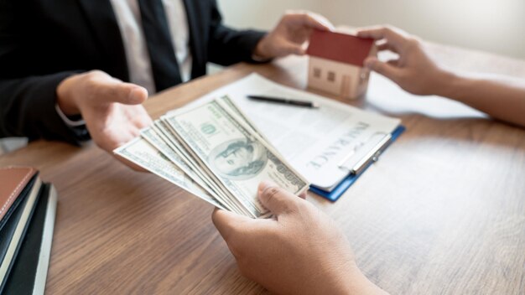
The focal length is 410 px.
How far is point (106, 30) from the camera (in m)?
0.85
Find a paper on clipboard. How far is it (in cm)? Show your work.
Position in the image: (307, 127)
Opposite edges: (215, 90), (357, 147)
Size in pixels = √((357 − 215)² + (147 − 90)²) = 153 px
Actual size ≈ 26.6 cm
Depth = focal length × actual size ÷ size in pixels = 410 × 26.6 ÷ 153 = 71.3 cm
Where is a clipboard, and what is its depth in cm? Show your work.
Position in the image: (359, 168)
Opposite edges: (324, 198), (405, 128)
Size in pixels = √((405 − 324)² + (198 − 128)²) = 107 px
Actual size ≈ 15.7 cm
Depth = focal length × actual size ÷ size in pixels = 410 × 15.7 ÷ 107 = 60.2 cm
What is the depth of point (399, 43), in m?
0.80
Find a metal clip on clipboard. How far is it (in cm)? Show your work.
Position in the image: (365, 153)
Opposite edges: (341, 168), (391, 134)
Size in pixels = √((391 − 341)² + (168 − 134)²) = 60 px
Actual size ≈ 9.4 cm
Depth = focal length × actual size ÷ size in pixels = 410 × 9.4 ÷ 60 = 64.2 cm
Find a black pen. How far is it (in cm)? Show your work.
Position in the image: (284, 100)
Opposite edges: (247, 95), (318, 105)
Size in pixels = √((318 − 247)² + (105 − 95)²) = 72 px
Actual size ≈ 13.5 cm
Depth = focal length × actual size ÷ size in pixels = 410 × 13.5 ÷ 72 = 76.9 cm
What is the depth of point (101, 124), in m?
0.61
